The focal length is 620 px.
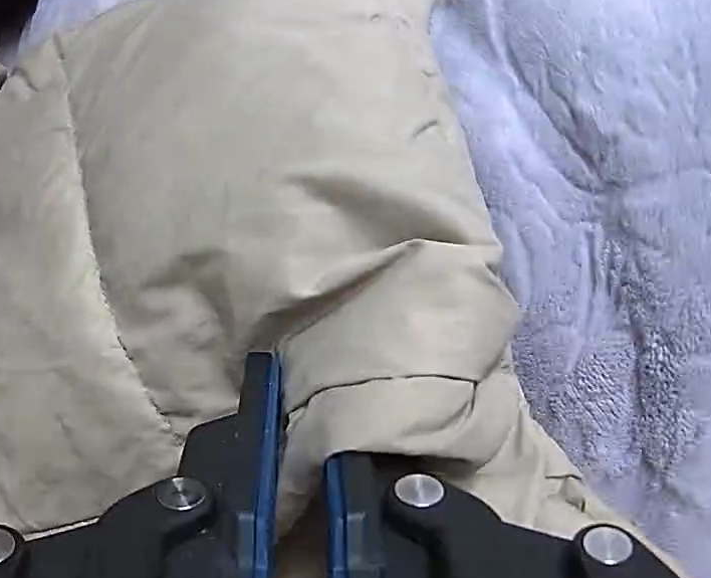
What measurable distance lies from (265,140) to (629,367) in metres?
0.093

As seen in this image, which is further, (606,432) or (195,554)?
(606,432)

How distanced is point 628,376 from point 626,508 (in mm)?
30

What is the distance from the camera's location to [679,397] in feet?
0.384

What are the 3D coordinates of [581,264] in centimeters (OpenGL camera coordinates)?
(5.1, 0.4, -13.3)

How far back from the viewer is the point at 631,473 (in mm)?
122

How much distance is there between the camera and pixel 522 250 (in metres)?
0.140

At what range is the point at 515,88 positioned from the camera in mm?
144

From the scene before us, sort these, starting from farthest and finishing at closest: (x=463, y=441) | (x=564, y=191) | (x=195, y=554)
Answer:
1. (x=564, y=191)
2. (x=463, y=441)
3. (x=195, y=554)

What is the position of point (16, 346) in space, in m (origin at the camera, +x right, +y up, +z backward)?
(-0.101, -0.020, -0.166)

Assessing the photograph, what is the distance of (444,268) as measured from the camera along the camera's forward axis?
4.28 inches

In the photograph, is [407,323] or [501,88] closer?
[407,323]

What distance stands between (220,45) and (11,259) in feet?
0.321

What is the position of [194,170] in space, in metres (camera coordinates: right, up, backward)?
(-0.036, 0.026, -0.133)

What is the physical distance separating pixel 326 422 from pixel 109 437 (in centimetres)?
7.5

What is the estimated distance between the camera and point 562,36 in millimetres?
137

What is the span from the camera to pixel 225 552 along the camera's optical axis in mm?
74

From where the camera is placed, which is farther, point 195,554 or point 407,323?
point 407,323

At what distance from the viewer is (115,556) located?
67 millimetres

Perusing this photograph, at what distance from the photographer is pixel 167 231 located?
0.135 m

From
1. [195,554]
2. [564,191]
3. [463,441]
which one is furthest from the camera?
[564,191]

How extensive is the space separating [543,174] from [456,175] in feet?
0.105

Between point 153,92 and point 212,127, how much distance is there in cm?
3.0
